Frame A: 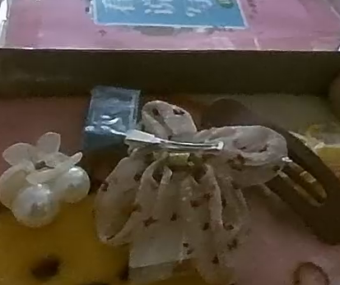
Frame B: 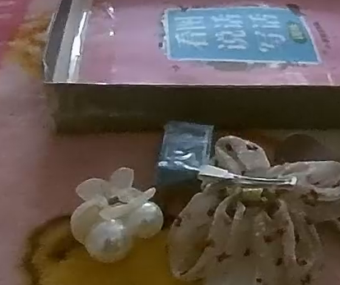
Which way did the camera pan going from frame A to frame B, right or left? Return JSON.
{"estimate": "left"}

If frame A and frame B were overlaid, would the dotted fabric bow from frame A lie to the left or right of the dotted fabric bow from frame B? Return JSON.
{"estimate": "left"}

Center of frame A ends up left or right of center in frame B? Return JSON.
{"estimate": "right"}

